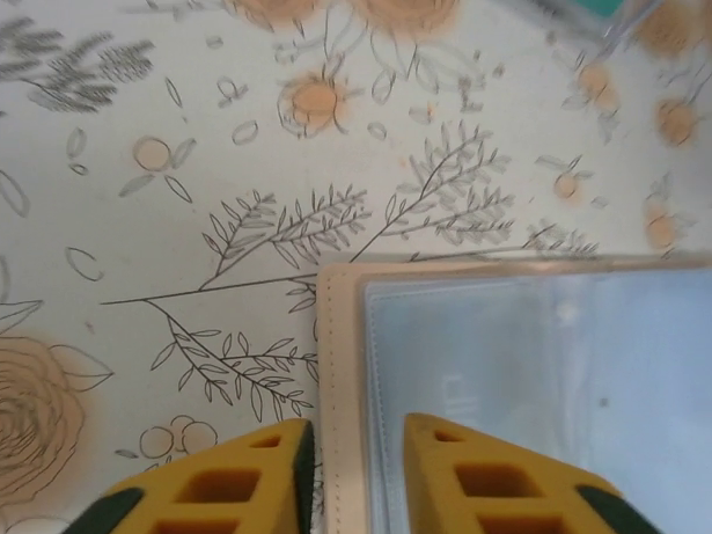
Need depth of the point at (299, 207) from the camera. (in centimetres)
13.2 centimetres.
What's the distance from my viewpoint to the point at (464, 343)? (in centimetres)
13.7 centimetres.
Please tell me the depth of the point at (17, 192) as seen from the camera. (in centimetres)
11.3 centimetres.
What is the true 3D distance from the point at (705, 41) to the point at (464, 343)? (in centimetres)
16.1 centimetres.
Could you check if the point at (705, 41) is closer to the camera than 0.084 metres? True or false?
False.
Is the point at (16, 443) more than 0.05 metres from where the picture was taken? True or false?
True.
